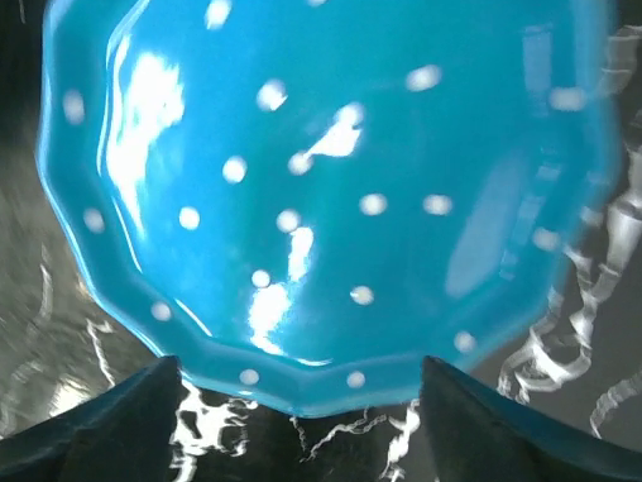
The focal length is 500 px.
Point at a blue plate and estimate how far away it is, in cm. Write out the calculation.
Pixel: (314, 190)
Edges: (53, 204), (595, 204)
Apparent span = 595 - 53 = 542 px
Actual span ≈ 19.4 cm
Depth = focal length * actual span / apparent span = 500 * 19.4 / 542 = 17.9 cm
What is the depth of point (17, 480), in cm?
6.5
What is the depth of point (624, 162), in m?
0.179
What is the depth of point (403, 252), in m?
0.191
